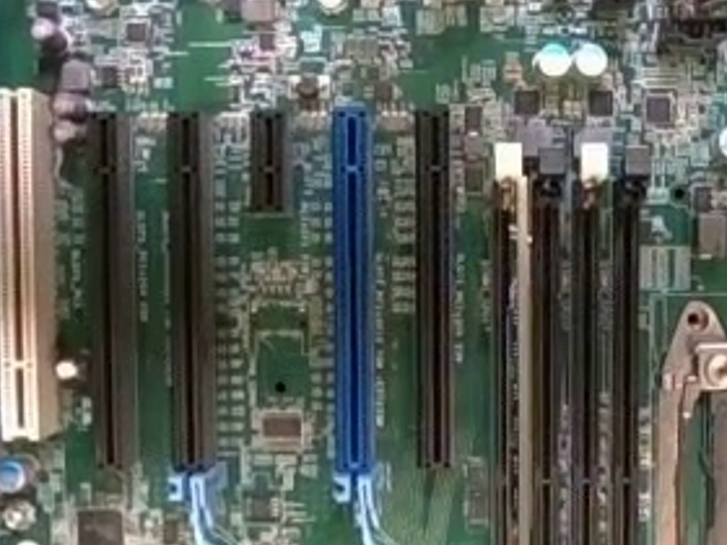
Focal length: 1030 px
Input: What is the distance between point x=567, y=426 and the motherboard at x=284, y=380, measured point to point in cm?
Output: That's roughly 7.3 centimeters.
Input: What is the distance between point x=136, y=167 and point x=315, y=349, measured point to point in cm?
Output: That's roughly 6.5 centimeters.
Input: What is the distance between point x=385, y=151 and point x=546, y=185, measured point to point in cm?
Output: That's roughly 4.2 centimeters.
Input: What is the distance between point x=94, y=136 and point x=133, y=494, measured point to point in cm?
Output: That's roughly 9.1 centimeters.
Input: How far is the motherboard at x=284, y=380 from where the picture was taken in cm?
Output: Maybe 26.3 centimeters.
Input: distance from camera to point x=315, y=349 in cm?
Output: Approximately 26.3 centimeters.
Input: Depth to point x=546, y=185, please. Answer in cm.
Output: It's roughly 25.0 centimeters from the lens.
